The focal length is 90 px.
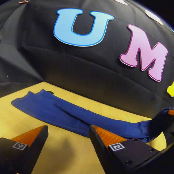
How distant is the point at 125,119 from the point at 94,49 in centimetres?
52.3

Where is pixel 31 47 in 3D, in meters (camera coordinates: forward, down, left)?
(0.438, -0.321, 0.364)

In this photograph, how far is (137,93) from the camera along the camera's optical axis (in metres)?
0.488

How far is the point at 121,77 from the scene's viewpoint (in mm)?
459

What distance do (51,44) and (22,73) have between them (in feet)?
1.183

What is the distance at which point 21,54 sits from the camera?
1.512ft

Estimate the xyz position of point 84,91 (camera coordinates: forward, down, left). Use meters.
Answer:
(0.592, 0.032, 0.021)

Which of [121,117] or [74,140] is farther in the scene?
[121,117]

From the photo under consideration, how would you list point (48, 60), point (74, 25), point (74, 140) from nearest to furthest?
point (74, 140), point (74, 25), point (48, 60)

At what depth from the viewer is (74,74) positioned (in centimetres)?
52.1

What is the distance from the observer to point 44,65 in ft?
1.685

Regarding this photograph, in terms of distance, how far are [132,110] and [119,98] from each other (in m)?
0.183

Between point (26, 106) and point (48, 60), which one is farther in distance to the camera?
point (48, 60)

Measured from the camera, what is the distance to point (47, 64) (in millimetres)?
506

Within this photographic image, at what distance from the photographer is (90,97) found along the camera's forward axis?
2.016 ft

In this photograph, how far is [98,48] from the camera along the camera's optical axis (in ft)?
1.312

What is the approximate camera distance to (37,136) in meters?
0.089

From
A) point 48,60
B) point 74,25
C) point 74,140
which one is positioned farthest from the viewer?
point 48,60

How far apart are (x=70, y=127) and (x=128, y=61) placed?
0.453 metres

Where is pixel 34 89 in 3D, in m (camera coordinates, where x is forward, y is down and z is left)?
(0.486, 0.021, 0.341)

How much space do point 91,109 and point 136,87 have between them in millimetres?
324

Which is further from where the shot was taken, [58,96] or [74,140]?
[58,96]

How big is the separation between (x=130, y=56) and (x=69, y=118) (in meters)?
0.464
